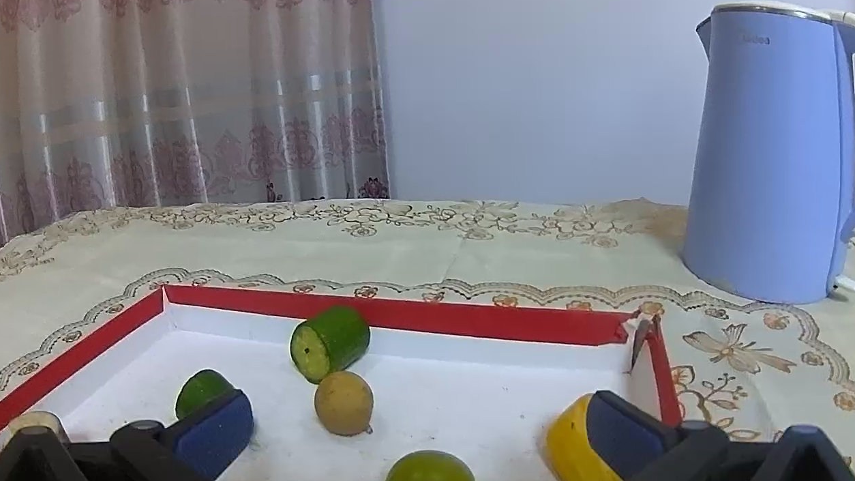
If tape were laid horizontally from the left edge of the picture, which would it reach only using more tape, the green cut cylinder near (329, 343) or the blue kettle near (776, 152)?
the blue kettle
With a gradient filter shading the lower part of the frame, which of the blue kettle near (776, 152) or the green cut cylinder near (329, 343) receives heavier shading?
the green cut cylinder
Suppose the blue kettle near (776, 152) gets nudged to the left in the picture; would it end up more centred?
yes
